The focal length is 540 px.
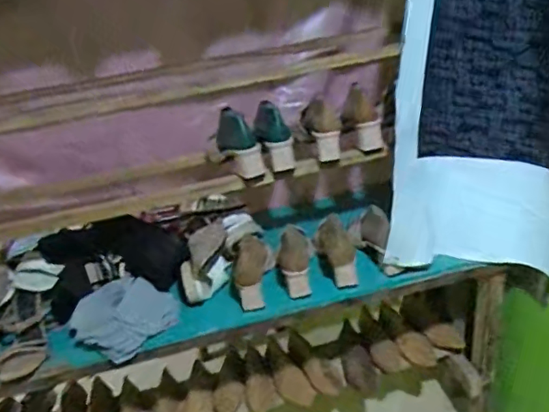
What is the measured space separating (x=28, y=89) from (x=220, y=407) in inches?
36.05

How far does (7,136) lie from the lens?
49.07 inches

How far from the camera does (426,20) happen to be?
105.8cm

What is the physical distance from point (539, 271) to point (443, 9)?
23.71 inches

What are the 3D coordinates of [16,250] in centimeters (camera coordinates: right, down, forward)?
(-59.1, 10.3, 124.5)

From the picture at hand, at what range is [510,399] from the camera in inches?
53.96

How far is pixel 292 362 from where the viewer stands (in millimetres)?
1560

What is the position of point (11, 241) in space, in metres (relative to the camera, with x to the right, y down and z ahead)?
(-0.599, 0.082, 1.237)

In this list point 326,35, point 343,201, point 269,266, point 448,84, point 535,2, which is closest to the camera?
point 535,2

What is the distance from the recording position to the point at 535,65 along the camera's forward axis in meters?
1.045

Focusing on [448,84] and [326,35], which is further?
[326,35]

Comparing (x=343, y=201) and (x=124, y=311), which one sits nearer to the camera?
(x=124, y=311)

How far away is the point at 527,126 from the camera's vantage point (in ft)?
3.589

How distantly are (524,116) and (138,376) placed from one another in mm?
1191

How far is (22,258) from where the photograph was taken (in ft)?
4.113

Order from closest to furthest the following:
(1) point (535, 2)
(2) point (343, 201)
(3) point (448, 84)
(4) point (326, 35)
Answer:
(1) point (535, 2)
(3) point (448, 84)
(4) point (326, 35)
(2) point (343, 201)

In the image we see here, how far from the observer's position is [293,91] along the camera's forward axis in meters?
1.491

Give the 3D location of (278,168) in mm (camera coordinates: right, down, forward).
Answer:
(9, -77, 1108)

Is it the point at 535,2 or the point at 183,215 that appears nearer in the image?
the point at 535,2

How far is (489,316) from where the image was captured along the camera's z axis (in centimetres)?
133.0

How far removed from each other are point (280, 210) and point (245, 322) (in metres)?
0.379

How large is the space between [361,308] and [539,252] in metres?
0.583

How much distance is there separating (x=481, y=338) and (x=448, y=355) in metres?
0.135
